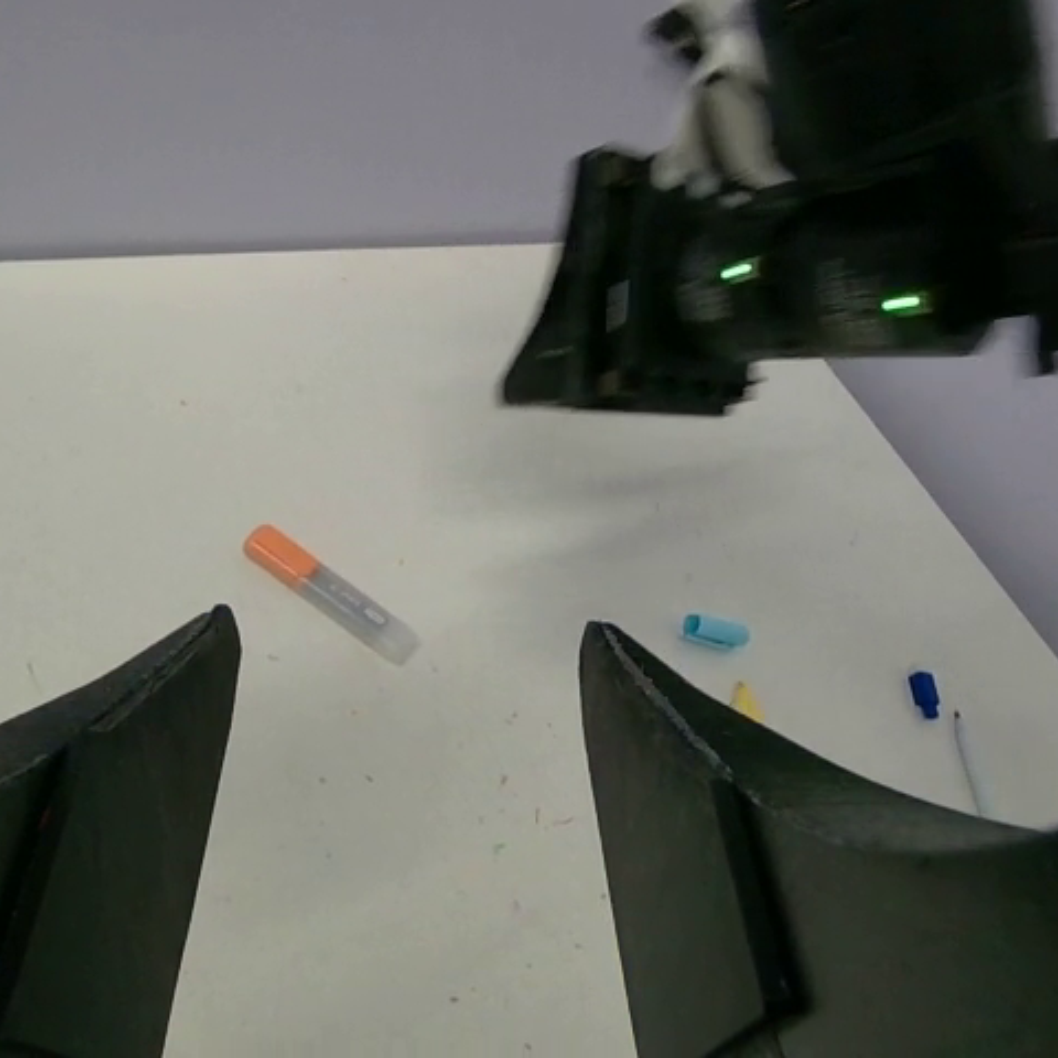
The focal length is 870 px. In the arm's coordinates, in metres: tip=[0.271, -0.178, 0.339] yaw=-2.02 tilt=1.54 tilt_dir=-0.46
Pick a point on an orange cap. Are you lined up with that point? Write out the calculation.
Orange cap: at (267, 545)
Spot straight below the gripper: (219, 983)
Gap right in the image: about -0.014 m, ignoring height (the point only appears right of the landing spot because of the viewpoint)
Gap up in the image: about 0.233 m
Image right, in the arm's axes = (cos(yaw), sin(yaw)) = (cos(-2.02), sin(-2.02)) = (-0.434, -0.901)
Image up, in the arm's axes = (-sin(yaw), cos(yaw)) = (0.901, -0.434)
Move = gap right * image right + gap up * image up = -0.014 * (-0.434, -0.901) + 0.233 * (0.901, -0.434) = (0.216, -0.089) m
Target = tip + move = (0.271, -0.178) + (0.216, -0.089) = (0.487, -0.267) m
Distance to move = sqrt(0.216^2 + (-0.089)^2) = 0.234 m
Lined up (within 0.02 m)? 0.234 >= 0.02, so no
